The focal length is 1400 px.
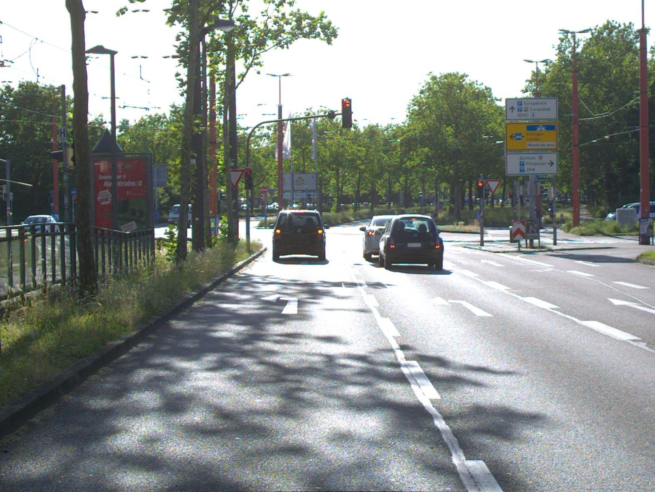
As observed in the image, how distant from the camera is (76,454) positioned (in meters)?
8.77

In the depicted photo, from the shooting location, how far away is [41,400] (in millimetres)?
10450

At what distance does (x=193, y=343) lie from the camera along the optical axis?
16358 millimetres

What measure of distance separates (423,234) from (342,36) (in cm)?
1182

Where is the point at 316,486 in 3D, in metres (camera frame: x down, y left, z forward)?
(1.36, 0.07, 7.98)

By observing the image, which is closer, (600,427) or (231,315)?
(600,427)

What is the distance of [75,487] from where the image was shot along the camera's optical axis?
784 centimetres

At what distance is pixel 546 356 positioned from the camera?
15478 millimetres

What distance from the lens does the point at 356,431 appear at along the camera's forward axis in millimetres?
10194

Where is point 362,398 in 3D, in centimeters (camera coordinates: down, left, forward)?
(128, -30, 1187)

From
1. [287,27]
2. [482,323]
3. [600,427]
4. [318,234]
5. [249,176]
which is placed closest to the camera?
[600,427]

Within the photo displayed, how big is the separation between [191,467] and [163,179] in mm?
23361

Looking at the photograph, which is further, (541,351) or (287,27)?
(287,27)

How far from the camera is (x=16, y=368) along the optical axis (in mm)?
11545

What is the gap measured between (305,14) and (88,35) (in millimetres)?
30694

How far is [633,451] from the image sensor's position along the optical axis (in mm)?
9283

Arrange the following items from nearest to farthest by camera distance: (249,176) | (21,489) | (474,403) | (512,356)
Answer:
1. (21,489)
2. (474,403)
3. (512,356)
4. (249,176)

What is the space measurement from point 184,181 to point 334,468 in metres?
22.1

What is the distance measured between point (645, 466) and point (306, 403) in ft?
11.5

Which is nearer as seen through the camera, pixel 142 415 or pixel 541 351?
pixel 142 415

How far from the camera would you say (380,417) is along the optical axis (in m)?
10.8

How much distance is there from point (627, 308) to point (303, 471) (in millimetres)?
16033

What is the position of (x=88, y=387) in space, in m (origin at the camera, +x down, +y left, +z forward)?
(1.19, 2.03, 11.97)
